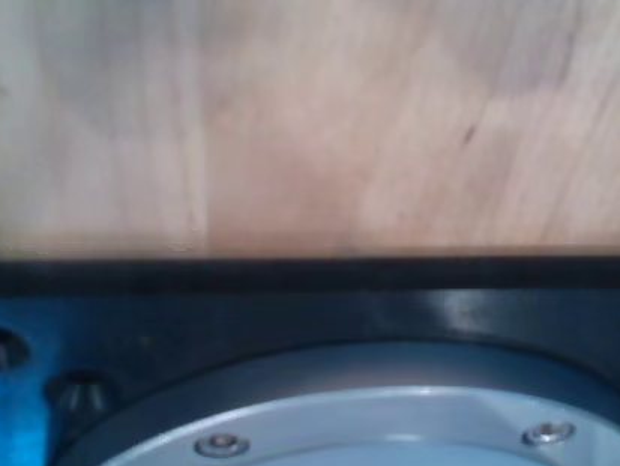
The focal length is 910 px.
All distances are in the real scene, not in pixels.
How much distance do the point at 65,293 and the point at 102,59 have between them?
0.04 meters

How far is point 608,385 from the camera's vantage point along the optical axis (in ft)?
0.51

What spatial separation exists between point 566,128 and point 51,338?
0.08 meters

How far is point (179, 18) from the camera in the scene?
102 mm

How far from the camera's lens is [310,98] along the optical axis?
0.11 m

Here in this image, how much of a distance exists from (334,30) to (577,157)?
0.04m

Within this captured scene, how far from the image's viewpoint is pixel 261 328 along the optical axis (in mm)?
137

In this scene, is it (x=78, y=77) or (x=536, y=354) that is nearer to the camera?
(x=78, y=77)

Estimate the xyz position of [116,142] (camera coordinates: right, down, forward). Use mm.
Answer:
(-24, -11, 115)

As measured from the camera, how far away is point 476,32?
106 mm

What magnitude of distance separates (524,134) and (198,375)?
61mm

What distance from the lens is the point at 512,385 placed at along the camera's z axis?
0.14 meters

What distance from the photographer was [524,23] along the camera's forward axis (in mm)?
105

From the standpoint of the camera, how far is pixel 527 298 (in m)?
0.14

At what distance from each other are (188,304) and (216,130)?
29mm

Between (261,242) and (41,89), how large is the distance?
39 millimetres

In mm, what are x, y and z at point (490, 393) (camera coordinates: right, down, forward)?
(28, 25, 140)

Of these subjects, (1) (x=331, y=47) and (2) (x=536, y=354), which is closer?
(1) (x=331, y=47)

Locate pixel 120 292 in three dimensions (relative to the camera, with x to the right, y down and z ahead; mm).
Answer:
(-27, 8, 130)

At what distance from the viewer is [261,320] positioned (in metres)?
0.14
